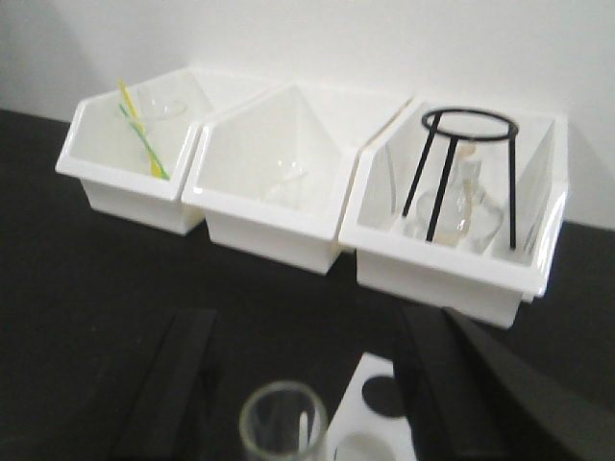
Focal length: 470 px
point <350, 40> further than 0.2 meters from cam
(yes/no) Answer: Yes.
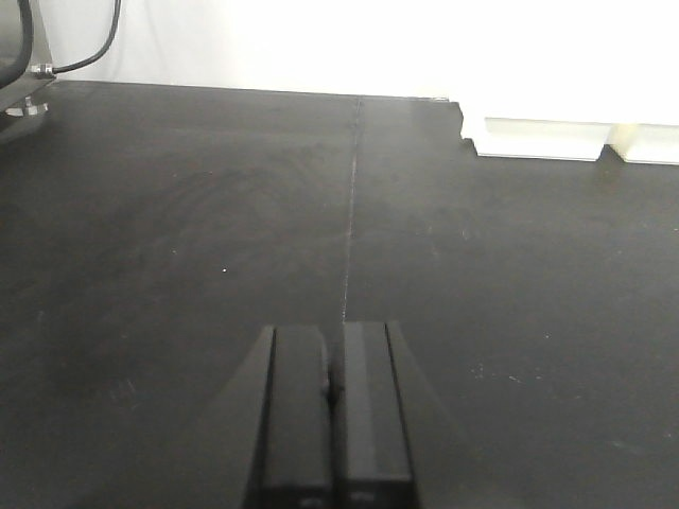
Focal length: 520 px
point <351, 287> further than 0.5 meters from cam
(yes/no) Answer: No.
